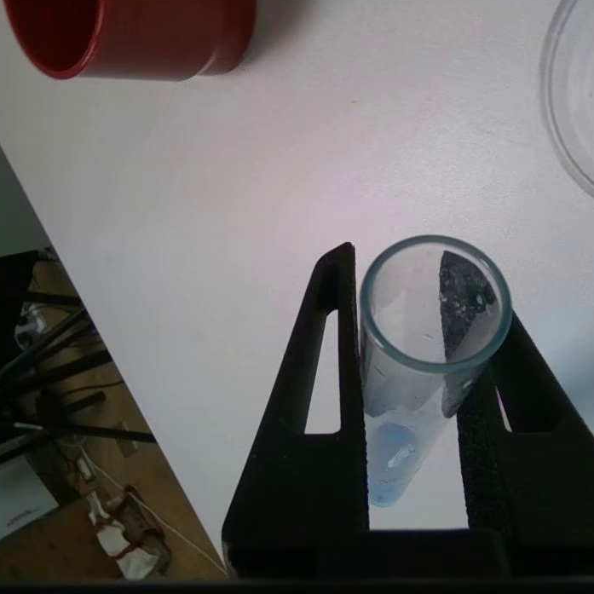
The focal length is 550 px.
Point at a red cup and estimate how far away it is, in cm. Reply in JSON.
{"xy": [125, 23], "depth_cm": 22.3}
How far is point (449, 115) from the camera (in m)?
0.240
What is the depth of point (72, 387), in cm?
231.0
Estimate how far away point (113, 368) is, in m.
2.048
